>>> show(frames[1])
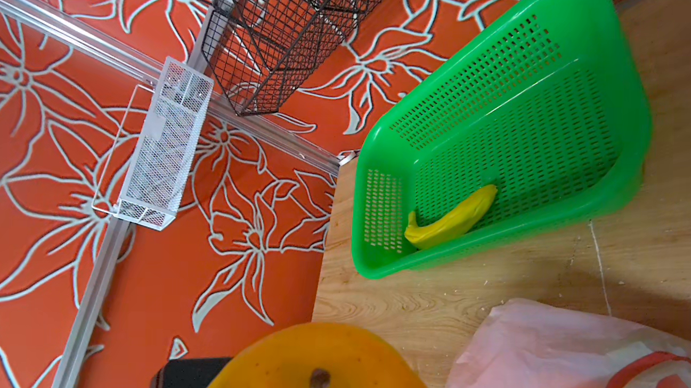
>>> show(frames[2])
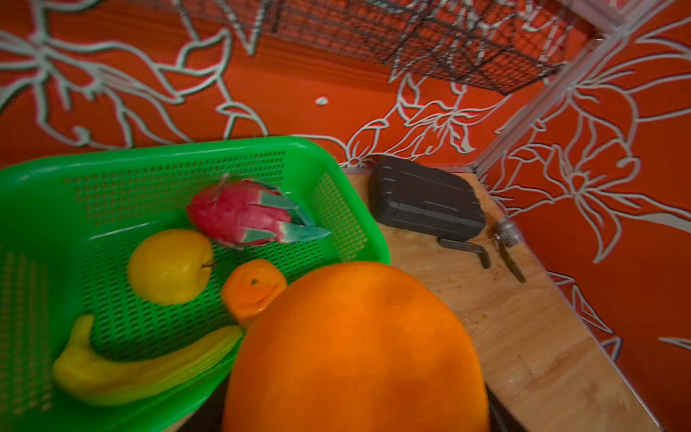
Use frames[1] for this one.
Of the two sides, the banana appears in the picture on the right.
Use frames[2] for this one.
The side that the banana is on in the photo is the left.
